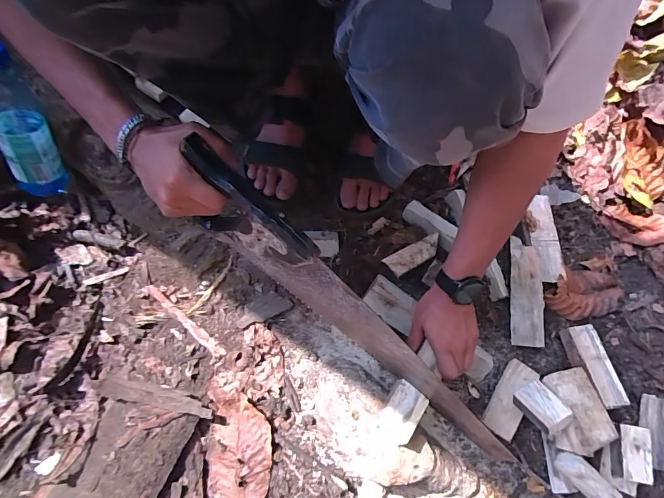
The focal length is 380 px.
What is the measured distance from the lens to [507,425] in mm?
509

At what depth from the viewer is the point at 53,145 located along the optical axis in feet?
1.90

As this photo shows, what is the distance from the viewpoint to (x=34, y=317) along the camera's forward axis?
576 millimetres

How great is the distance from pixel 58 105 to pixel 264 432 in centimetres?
54.6

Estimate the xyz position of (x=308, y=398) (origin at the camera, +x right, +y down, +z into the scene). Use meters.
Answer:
(-0.031, 0.211, 0.534)

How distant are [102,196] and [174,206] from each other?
0.978 feet

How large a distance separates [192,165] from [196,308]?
27.7cm

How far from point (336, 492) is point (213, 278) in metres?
0.35

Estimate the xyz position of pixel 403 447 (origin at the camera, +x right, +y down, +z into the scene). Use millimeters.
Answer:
(90, 249, 466)

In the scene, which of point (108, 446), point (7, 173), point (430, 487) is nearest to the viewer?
point (430, 487)

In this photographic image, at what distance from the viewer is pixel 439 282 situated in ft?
1.67

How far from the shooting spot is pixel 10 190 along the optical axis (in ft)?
1.99

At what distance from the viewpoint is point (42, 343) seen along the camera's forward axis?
0.57 metres

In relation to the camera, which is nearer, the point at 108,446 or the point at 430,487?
the point at 430,487

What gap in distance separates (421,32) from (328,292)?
0.957ft

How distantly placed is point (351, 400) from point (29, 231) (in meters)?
0.55

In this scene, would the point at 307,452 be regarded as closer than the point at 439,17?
No

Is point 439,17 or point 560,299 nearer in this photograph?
point 439,17

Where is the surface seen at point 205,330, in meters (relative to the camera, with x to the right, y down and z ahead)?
(-0.186, 0.121, 0.573)

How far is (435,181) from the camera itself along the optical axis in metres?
0.65

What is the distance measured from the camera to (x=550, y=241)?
0.59m

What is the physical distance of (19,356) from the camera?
569 millimetres

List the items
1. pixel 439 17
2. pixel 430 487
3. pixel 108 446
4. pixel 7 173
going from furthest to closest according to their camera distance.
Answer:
pixel 7 173
pixel 108 446
pixel 430 487
pixel 439 17
